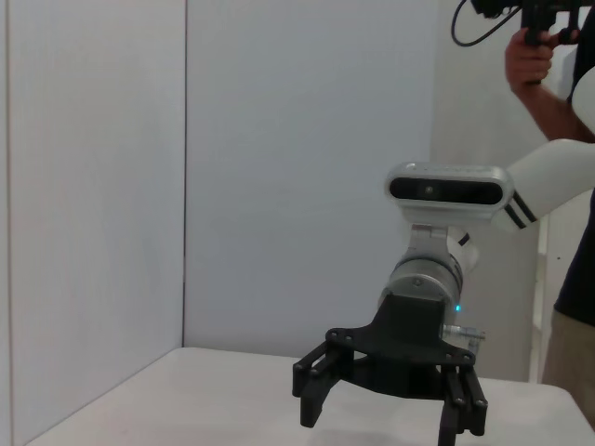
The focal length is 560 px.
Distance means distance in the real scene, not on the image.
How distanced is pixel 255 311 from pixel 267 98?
1.041 feet

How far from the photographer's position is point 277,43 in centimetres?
82.5

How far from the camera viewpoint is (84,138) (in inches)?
24.08

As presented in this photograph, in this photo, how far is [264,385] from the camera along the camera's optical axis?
738mm

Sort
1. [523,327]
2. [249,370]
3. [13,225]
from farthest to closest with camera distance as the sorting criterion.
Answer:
[523,327]
[249,370]
[13,225]

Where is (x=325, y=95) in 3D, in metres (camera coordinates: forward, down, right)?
(0.826, -0.190, 0.050)

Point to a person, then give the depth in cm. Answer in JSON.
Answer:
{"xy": [544, 65], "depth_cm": 82.7}

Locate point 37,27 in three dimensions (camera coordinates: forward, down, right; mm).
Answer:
(535, -186, -237)

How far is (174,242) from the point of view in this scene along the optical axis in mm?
826

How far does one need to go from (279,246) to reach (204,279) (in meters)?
0.12

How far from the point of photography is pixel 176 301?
0.84 meters

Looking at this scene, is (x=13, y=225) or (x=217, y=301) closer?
(x=13, y=225)

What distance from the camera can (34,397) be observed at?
0.56 m

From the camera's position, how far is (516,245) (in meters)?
1.69

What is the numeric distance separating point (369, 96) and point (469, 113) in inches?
35.00

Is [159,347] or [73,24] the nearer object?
[73,24]

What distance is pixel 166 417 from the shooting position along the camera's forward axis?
0.64 metres

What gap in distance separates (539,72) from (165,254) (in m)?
0.60
